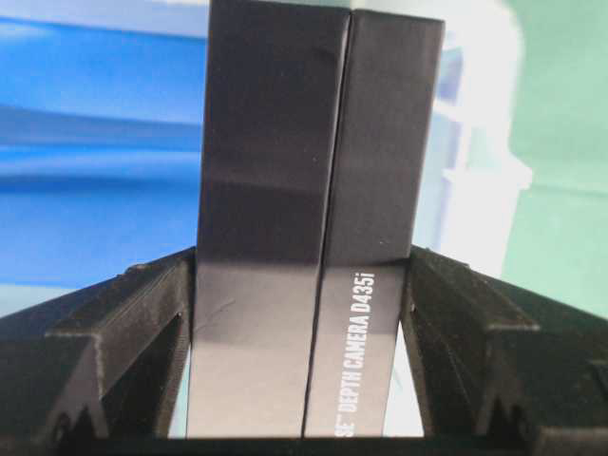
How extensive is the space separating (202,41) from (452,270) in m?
0.245

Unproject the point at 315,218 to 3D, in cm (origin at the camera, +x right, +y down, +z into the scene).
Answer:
(0.4, -0.4, 14.1)

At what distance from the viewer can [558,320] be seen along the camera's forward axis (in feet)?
0.325

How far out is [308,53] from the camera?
0.128 metres

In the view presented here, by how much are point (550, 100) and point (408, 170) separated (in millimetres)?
262

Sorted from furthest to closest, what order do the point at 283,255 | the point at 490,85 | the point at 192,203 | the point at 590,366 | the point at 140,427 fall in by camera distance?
the point at 192,203, the point at 490,85, the point at 283,255, the point at 140,427, the point at 590,366

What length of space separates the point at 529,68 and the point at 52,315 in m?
0.326

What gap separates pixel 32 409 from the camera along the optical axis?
0.078m

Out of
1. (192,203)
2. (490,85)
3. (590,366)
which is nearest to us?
(590,366)

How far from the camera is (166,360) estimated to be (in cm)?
13.4

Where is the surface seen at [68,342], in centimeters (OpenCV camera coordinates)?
(-3.4, 1.6, 9.2)

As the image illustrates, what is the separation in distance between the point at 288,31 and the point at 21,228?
11.20 inches

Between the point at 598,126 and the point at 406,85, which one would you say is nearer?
the point at 406,85

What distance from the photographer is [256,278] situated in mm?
146

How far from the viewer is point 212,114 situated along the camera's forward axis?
132 mm

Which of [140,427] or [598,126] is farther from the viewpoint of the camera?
[598,126]

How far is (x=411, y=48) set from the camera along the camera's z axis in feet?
0.424

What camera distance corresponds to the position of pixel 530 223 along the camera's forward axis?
382 millimetres

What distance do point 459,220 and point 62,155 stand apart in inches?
9.29

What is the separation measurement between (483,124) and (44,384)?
16.7 centimetres

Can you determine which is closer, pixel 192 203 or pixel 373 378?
pixel 373 378

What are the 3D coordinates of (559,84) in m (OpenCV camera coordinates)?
(0.150, -0.088, 0.358)

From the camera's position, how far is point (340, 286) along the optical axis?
0.481ft
